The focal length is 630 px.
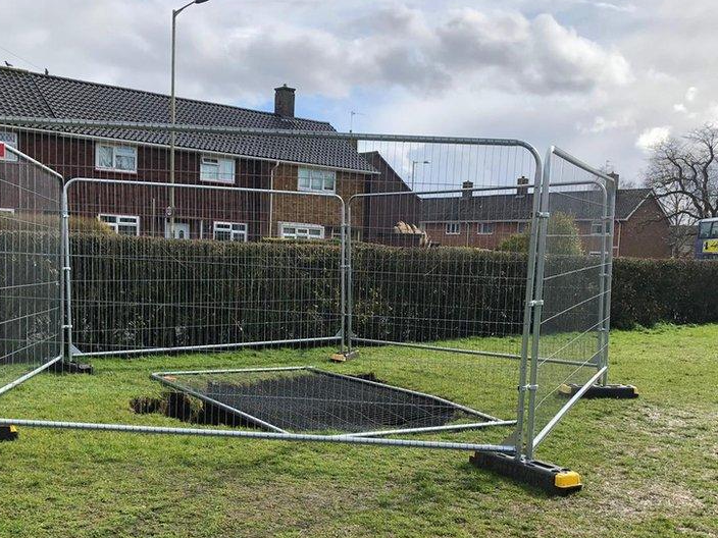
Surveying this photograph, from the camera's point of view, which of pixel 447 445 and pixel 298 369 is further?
pixel 298 369

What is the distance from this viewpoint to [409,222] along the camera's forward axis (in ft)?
25.6

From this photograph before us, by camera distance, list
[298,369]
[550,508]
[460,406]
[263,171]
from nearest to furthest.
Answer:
[550,508] → [460,406] → [298,369] → [263,171]

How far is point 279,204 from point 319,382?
2.81 metres

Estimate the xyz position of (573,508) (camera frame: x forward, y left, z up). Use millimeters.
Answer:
(3740, -1271, -1423)

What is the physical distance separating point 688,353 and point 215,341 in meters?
7.86

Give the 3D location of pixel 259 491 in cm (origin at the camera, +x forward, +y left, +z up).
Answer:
(378, 60, -134)

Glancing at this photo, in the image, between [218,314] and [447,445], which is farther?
[218,314]

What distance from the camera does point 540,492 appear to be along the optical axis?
13.0 feet

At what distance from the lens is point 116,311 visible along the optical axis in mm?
8025

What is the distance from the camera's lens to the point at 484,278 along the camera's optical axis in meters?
8.38

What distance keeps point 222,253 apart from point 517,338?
4.33 meters

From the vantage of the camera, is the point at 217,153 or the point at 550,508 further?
the point at 217,153

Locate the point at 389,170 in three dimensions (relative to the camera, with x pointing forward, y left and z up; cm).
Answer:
(610, -29, 95)

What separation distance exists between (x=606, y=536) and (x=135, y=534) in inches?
97.5

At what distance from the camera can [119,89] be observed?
28.3 meters

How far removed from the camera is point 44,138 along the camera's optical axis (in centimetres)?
586

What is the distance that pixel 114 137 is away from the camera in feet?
23.8

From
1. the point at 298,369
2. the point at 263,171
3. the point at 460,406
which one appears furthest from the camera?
the point at 263,171

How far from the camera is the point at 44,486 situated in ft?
12.1

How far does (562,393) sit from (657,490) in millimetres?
1742

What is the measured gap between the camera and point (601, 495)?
13.0ft

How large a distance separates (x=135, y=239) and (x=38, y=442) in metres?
3.53
